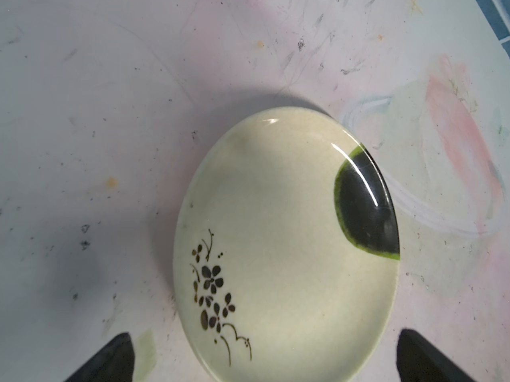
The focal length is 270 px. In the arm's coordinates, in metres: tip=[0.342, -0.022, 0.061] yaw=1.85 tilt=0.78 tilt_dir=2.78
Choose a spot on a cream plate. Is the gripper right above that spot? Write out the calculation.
Cream plate: pixel (286, 257)
Where the gripper would land: (213, 309)
Error right in the image ≈ 0.047 m
Error up in the image ≈ 0.021 m
Image right, in the arm's axes = (cos(yaw), sin(yaw)) = (cos(1.85), sin(1.85)) = (-0.276, 0.961)
Image up, in the arm's axes = (-sin(yaw), cos(yaw)) = (-0.961, -0.276)
Move = error right · image right + error up · image up = 0.047 · (-0.276, 0.961) + 0.021 · (-0.961, -0.276) = (-0.033, 0.039) m
Goal = tip + move = (0.342, -0.022) + (-0.033, 0.039) = (0.309, 0.017) m
Length of the move = √((-0.033)² + 0.039²) = 0.051 m
Lined up (within 0.02 m)? 0.051 ≥ 0.02, so no
